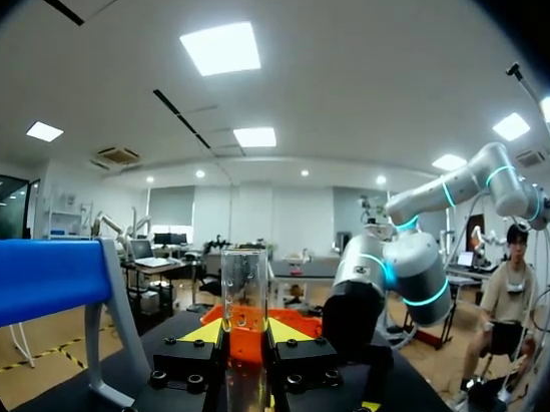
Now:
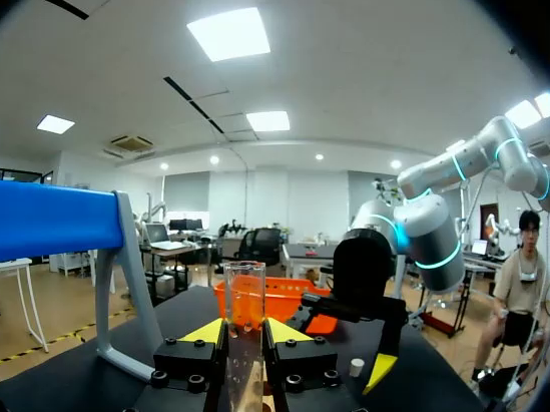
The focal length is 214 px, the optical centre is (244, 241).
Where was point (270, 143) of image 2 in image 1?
[256, 159]
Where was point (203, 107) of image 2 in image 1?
[191, 122]
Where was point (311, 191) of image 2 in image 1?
[295, 207]
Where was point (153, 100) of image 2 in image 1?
[142, 113]
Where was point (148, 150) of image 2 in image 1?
[135, 163]
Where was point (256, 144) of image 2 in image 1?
[242, 160]
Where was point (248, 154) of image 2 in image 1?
[234, 170]
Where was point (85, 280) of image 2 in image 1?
hidden
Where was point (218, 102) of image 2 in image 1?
[206, 117]
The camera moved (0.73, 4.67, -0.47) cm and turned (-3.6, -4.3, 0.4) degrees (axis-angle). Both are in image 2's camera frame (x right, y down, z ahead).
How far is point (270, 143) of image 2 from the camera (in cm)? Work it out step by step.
In image 1: (256, 159)
Lens distortion: too large to triangulate
Depth by eye ≈ 362.8 cm
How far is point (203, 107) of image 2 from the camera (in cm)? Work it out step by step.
In image 1: (191, 122)
Lens distortion: too large to triangulate
Depth by eye ≈ 250.6 cm
